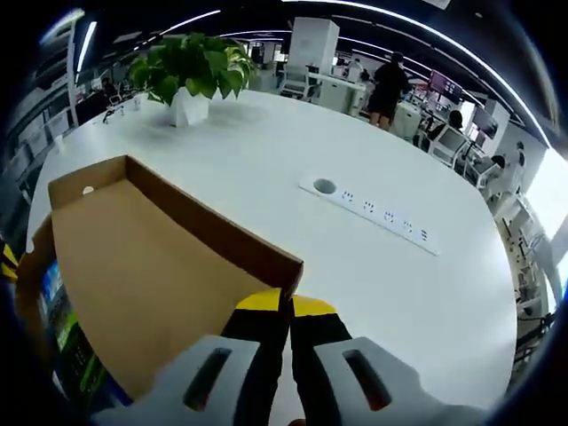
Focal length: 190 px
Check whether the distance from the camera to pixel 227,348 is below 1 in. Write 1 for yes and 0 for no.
0

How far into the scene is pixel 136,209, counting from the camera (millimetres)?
roughly 187 mm

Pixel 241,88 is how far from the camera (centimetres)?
roughly 43.5 cm

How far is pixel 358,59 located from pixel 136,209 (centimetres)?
roughly 651.6 cm

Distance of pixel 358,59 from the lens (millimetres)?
roughly 4060 mm

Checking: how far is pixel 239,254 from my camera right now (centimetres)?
roughly 15.1 cm

